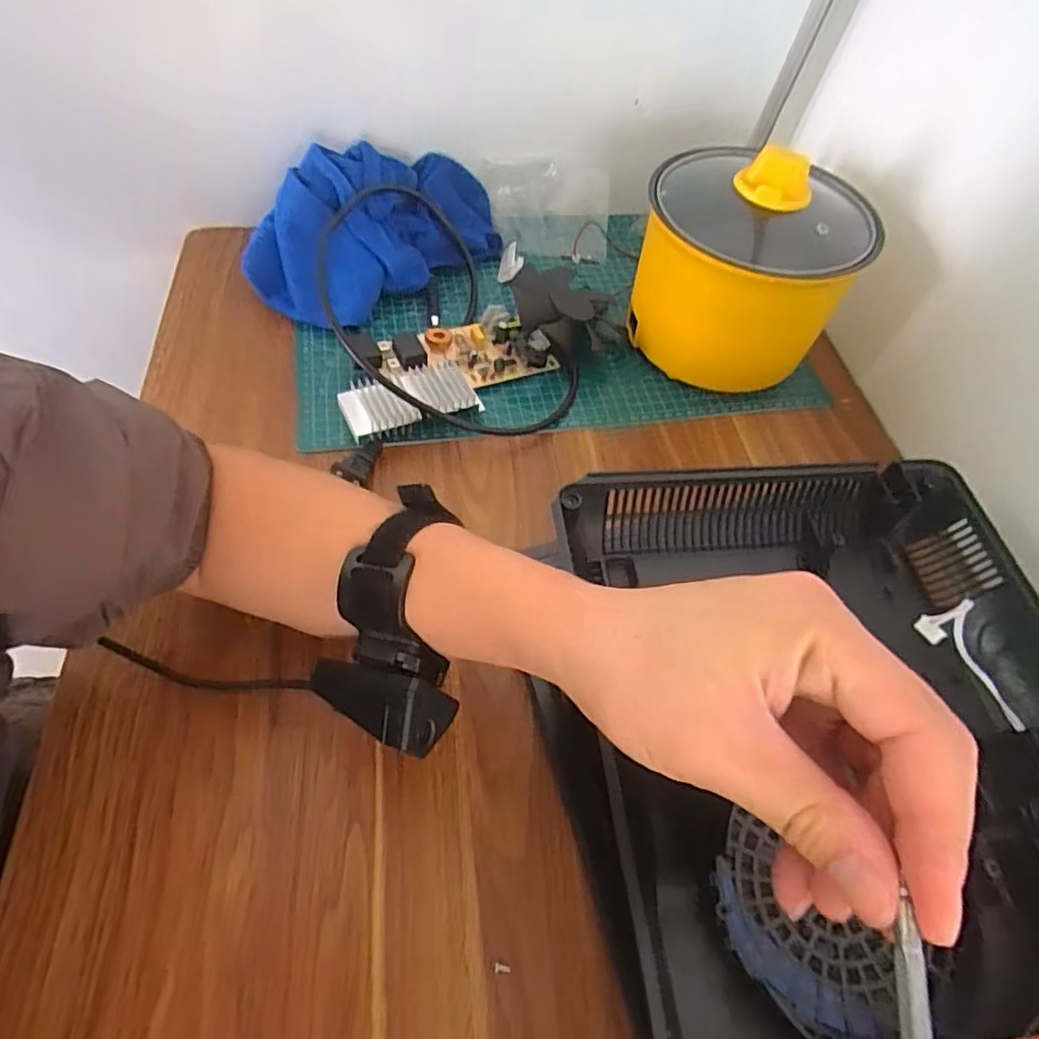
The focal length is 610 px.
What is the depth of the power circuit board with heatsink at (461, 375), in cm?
48.5
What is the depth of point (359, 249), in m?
0.49
